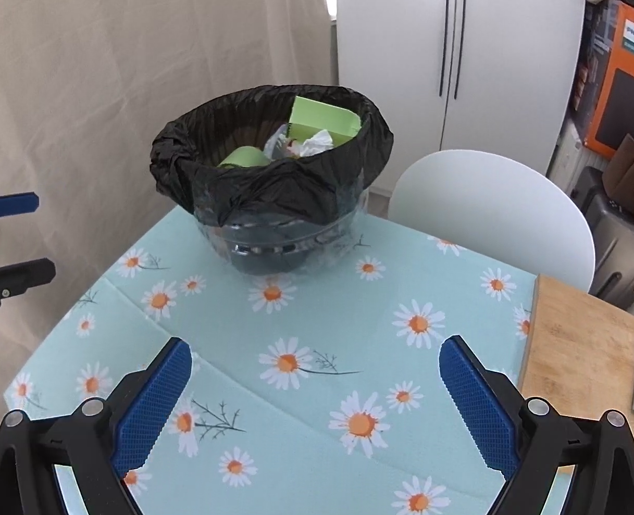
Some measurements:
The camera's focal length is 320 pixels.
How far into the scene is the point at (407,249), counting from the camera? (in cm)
43.5 cm
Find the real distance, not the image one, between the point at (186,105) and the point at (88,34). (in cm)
33.0 cm
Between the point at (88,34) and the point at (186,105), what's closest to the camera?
The point at (88,34)
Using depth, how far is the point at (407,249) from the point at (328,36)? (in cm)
113.1 cm
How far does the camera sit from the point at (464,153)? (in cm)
49.3 cm
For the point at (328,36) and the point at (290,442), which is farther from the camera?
The point at (328,36)
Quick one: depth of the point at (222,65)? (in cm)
72.8 cm
